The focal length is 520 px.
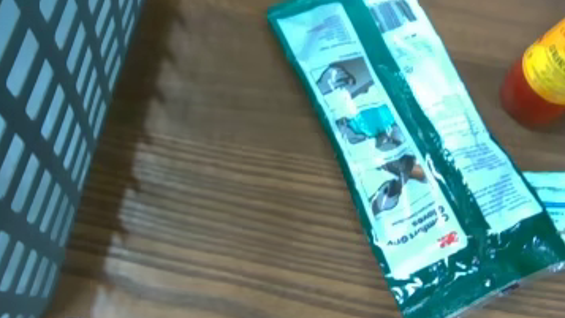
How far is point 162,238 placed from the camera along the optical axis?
0.379 meters

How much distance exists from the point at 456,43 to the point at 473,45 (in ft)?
0.056

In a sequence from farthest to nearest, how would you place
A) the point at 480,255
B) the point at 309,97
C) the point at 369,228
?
the point at 309,97, the point at 369,228, the point at 480,255

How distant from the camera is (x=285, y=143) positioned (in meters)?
0.411

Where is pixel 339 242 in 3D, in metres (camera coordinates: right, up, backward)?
(0.044, -0.063, -0.385)

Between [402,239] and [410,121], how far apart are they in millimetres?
96

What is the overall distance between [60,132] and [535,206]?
0.321 meters

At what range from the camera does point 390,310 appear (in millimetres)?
368

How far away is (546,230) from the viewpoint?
1.160ft

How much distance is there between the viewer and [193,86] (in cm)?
42.4

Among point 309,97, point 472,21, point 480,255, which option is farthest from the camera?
point 472,21

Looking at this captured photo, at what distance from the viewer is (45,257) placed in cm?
31.8

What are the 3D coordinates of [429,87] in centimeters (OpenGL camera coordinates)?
(12.2, 5.9, -41.3)

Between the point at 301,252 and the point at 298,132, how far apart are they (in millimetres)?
97

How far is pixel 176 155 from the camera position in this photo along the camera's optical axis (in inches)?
15.82

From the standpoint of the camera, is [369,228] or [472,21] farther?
[472,21]

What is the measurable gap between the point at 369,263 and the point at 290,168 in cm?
9.5

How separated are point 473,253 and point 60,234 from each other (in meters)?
0.274

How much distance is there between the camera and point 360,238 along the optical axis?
1.268 feet

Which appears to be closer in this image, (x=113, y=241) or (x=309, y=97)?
(x=113, y=241)

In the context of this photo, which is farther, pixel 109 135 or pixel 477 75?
pixel 477 75

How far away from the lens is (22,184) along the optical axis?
0.867 feet

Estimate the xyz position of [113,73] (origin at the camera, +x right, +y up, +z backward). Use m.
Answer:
(-0.117, 0.060, -0.378)
